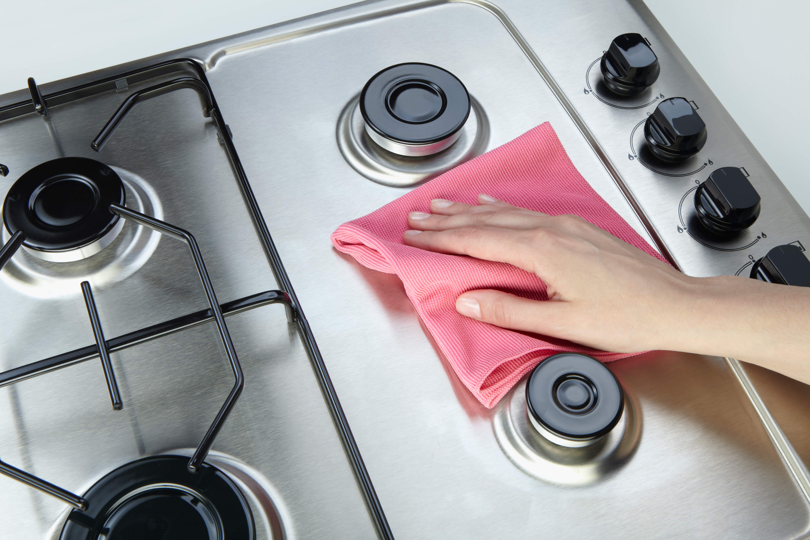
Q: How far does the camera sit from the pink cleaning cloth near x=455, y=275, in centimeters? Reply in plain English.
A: The pink cleaning cloth near x=455, y=275 sits 48.4 cm from the camera.
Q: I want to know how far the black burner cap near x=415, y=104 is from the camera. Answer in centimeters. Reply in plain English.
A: The estimated depth of the black burner cap near x=415, y=104 from the camera is 55.1 cm.
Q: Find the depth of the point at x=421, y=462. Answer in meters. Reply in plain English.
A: The point at x=421, y=462 has a depth from the camera of 0.464 m.
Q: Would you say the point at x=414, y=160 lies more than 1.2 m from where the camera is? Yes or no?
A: no
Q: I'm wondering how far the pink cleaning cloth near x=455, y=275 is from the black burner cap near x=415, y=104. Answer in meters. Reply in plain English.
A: The direct distance between the black burner cap near x=415, y=104 and the pink cleaning cloth near x=455, y=275 works out to 0.130 m.
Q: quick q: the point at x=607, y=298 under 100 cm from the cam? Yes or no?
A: yes
